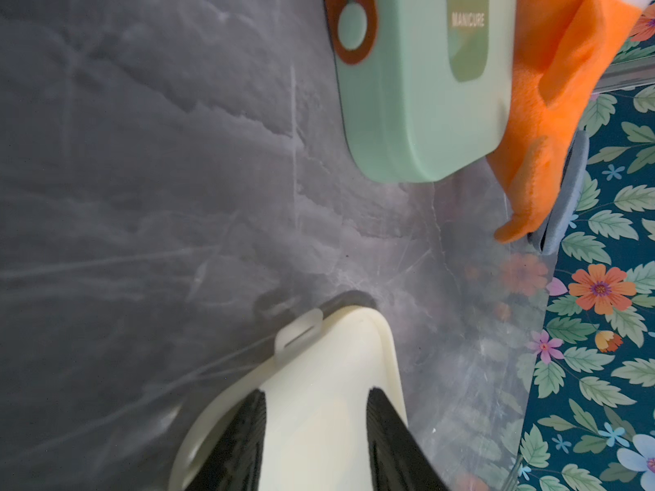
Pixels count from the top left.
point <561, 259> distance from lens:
22.8 inches
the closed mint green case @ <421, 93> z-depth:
3.8 inches
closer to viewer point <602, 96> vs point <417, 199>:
point <417, 199>
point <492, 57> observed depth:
5.1 inches
